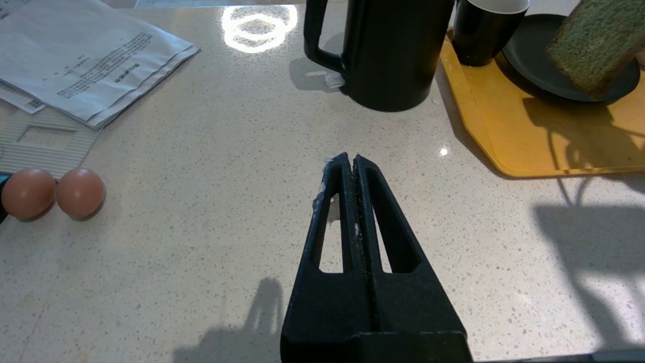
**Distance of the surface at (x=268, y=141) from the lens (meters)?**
0.462

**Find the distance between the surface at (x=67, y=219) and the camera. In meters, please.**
0.398

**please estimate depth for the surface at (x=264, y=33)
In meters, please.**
0.590

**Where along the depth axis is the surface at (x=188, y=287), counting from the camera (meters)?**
0.358

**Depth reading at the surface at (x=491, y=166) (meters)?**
0.449

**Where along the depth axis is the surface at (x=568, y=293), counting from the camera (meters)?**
0.362

